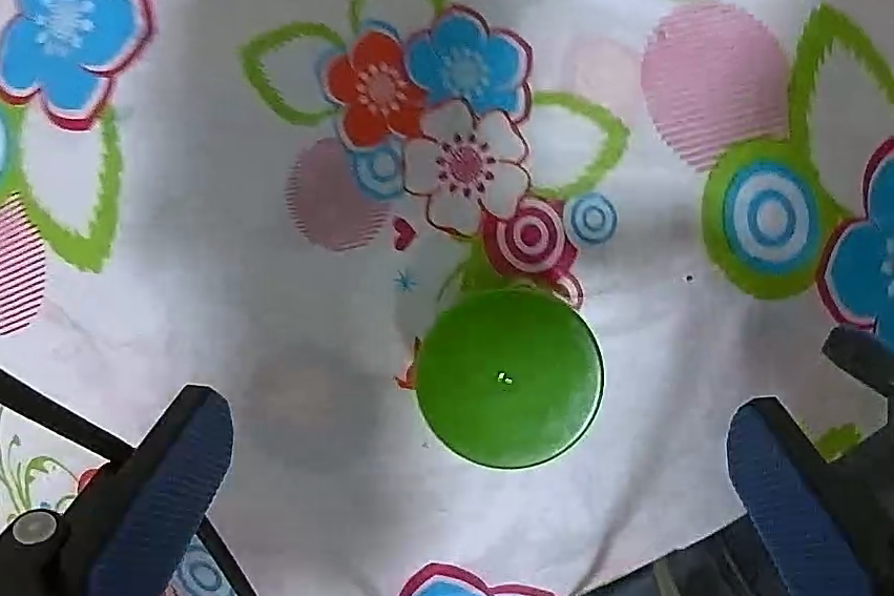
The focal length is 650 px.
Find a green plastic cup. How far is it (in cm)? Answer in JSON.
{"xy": [512, 366], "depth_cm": 16.3}
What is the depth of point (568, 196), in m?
0.210
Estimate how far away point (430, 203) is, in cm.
21.1
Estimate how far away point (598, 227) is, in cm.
20.9
